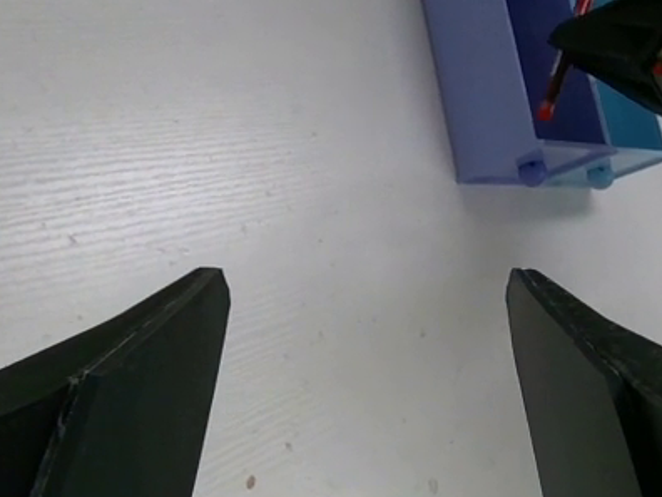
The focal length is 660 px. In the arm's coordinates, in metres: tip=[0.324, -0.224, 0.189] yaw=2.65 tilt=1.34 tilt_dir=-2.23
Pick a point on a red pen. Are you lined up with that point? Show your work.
Red pen: pixel (584, 4)
Spot straight below the gripper: (143, 377)
Gap right in the image ~ 0.199 m
Gap up in the image ~ 0.224 m
Image right, in the arm's axes = (cos(yaw), sin(yaw)) = (cos(2.65), sin(2.65)) = (-0.882, 0.472)
Image up, in the arm's axes = (-sin(yaw), cos(yaw)) = (-0.472, -0.882)
Move = gap right * image right + gap up * image up = 0.199 * (-0.882, 0.472) + 0.224 * (-0.472, -0.882) = (-0.281, -0.104) m
New position = tip + move = (0.324, -0.224) + (-0.281, -0.104) = (0.043, -0.328) m
Length of the move = sqrt((-0.281)**2 + (-0.104)**2) = 0.300 m
Lined up (within 0.02 m)? 0.300 >= 0.02, so no
